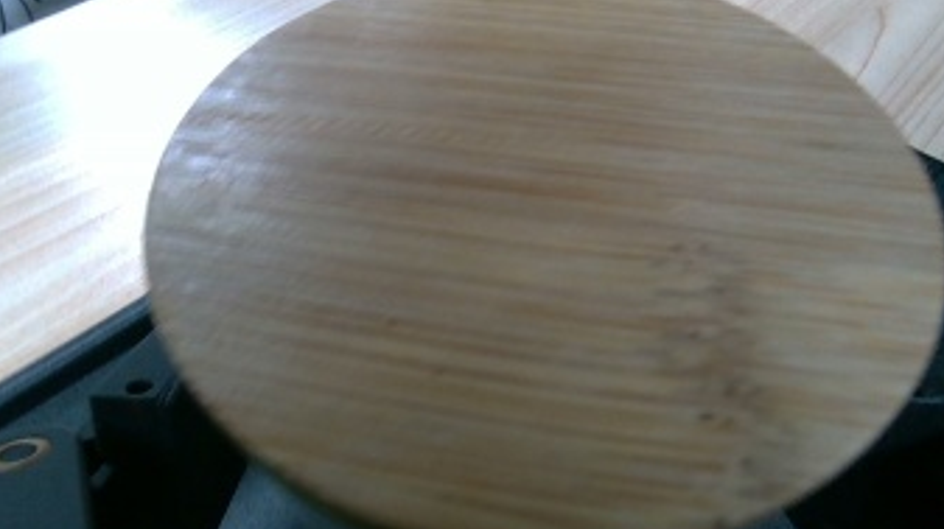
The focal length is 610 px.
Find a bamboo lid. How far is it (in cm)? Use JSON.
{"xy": [547, 256], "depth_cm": 4.5}
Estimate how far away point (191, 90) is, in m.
0.23
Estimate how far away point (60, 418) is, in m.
0.14
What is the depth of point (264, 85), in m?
0.06
